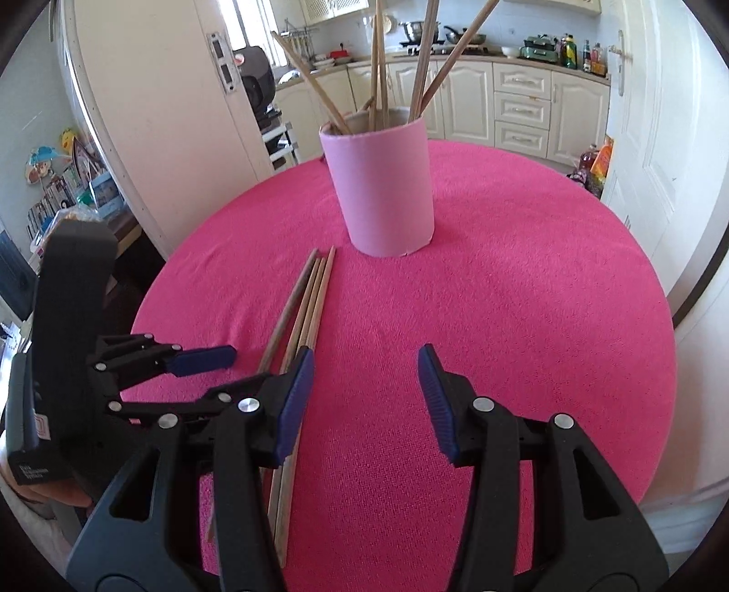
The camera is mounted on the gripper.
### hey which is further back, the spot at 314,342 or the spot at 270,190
spot at 270,190

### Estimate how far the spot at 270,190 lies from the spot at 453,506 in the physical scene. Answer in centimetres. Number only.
40.4

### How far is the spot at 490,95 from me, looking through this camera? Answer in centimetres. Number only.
145.7

